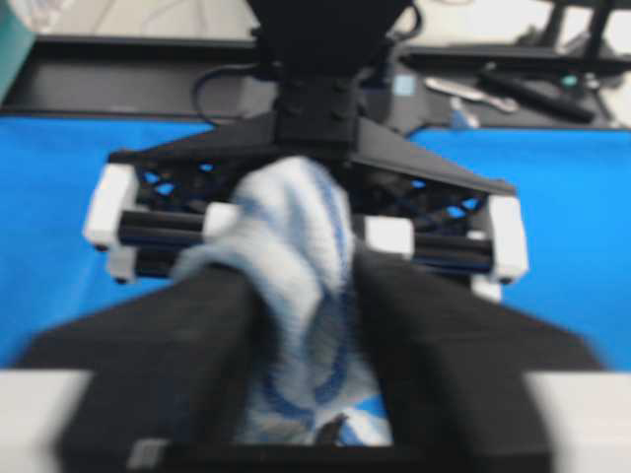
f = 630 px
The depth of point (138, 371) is 7.7 centimetres.
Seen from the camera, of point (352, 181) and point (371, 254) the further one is point (352, 181).
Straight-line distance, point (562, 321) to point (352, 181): 34.0 centimetres.
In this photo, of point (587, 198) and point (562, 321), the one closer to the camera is point (562, 321).
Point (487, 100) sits 75.7 centimetres from the camera.
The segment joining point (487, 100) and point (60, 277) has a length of 52.3 centimetres.
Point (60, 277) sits 52.8 centimetres from the camera.
